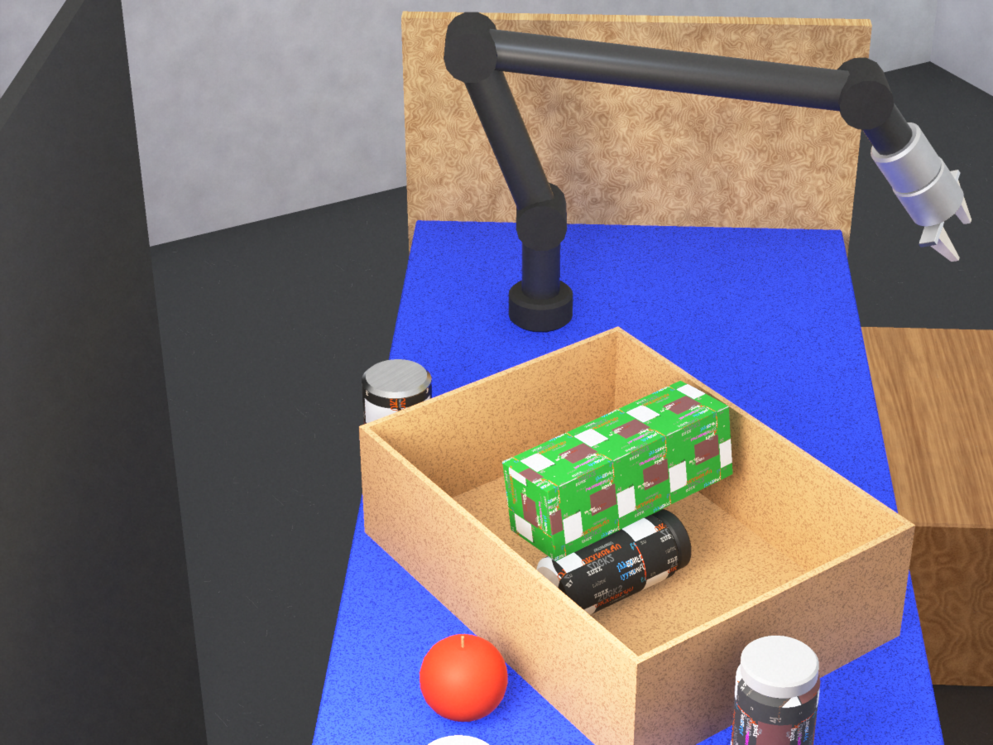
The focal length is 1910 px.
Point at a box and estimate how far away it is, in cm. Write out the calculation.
Location: (617, 469)
Edge pixels: (510, 520), (729, 419)
Apparent span = √((729 - 510)² + (520 - 419)²) = 241 px
Physical span ≈ 21.8 cm
Distance from the camera = focal length × physical span / apparent span = 1910 × 21.8 / 241 = 172.8 cm
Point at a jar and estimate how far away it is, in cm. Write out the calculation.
Location: (776, 694)
Edge pixels: (736, 688), (818, 695)
Apparent span = √((818 - 736)² + (695 - 688)²) = 82 px
Physical span ≈ 6.3 cm
Distance from the camera = focal length × physical span / apparent span = 1910 × 6.3 / 82 = 146.7 cm
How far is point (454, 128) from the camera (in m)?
2.262
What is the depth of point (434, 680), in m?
1.550
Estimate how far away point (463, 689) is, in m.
1.542
